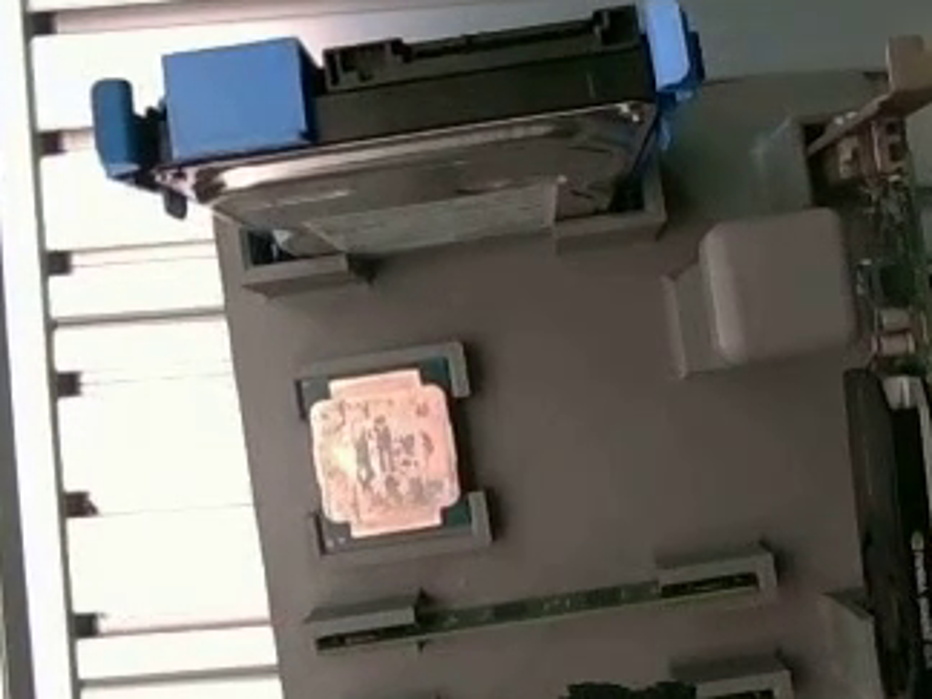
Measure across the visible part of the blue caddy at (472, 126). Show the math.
True span ≈ 11.1 cm
Edges: (104, 166), (681, 104)
Apparent span = √((681 − 104)² + (166 − 104)²) = 580 px
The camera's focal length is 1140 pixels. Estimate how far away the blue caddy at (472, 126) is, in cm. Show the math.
Distance = focal length × true span ÷ apparent span = 1140 × 11.1 ÷ 580 = 21.8 cm
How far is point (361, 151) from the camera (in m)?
0.22
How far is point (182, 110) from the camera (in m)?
0.21
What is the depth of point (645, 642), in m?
0.36
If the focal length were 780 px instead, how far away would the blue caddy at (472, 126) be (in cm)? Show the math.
Distance = focal length × true span ÷ apparent span = 780 × 11.1 ÷ 580 = 14.9 cm
